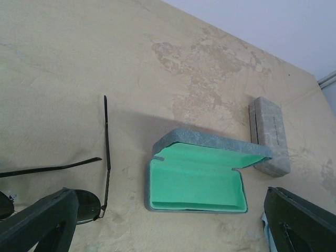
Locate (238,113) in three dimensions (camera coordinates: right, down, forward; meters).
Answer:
(0.145, -0.026, 0.429)

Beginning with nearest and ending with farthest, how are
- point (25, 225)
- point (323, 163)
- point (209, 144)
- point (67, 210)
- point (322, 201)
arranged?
point (25, 225)
point (67, 210)
point (209, 144)
point (322, 201)
point (323, 163)

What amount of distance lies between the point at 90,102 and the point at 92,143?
6.1cm

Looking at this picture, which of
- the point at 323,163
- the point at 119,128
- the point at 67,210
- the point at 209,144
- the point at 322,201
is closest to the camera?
the point at 67,210

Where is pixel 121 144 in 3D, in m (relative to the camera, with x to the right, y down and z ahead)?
(-0.064, 0.024, 0.276)

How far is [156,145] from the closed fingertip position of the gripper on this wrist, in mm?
166

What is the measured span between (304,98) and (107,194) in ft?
2.13

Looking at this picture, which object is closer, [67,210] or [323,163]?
[67,210]

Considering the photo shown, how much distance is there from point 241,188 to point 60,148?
263 millimetres

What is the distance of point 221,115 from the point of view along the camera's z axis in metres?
0.40

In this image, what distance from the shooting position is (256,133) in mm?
403

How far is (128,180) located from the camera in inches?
10.19

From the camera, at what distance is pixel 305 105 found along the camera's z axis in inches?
23.80

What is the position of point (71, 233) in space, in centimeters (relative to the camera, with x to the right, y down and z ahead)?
(-4.3, 4.8, 9.1)

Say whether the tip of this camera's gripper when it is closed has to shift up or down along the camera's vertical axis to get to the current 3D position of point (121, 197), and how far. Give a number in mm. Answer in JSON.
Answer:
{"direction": "down", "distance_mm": 51}

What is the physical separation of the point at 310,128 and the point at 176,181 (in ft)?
1.53

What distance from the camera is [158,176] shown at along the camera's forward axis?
27.6 cm

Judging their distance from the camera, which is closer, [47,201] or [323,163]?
[47,201]

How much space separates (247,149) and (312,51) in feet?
2.01

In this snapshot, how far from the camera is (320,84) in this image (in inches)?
30.78

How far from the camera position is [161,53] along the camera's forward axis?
0.40m

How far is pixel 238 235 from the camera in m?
0.30

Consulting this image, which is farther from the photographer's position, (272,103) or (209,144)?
(272,103)

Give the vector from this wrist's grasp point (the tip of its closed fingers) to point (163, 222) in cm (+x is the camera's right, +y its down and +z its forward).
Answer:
(-0.8, 8.6, 16.0)

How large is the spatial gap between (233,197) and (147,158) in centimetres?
15.1

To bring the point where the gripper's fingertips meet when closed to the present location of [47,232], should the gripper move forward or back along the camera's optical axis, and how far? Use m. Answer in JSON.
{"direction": "back", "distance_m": 0.019}
